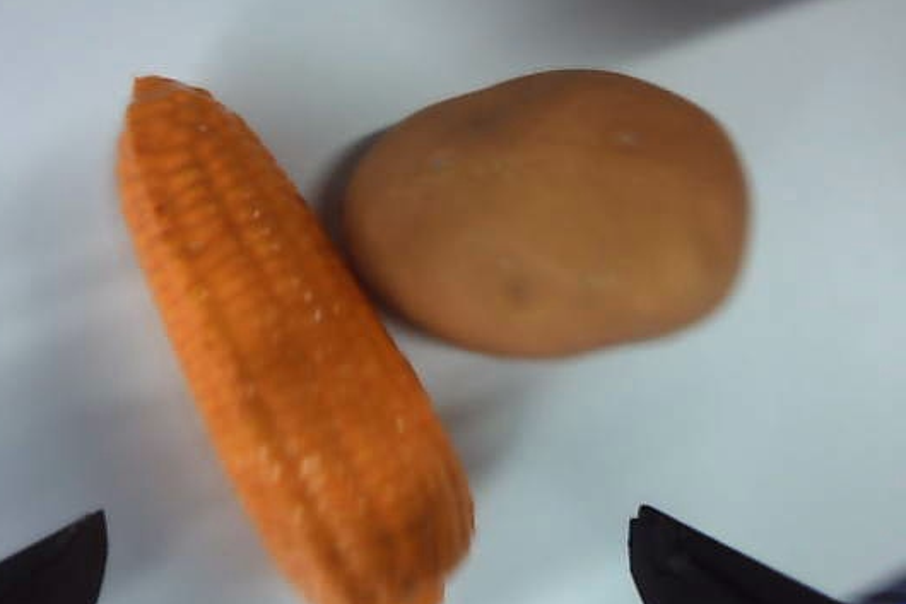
1. Which of the corn or the potato could be slid left, as the camera sees it, without getting any closer to the other?
The corn.
2. Which way, left or right in the camera's view, would the corn move if kicked on the side turned away from the potato?
Right.
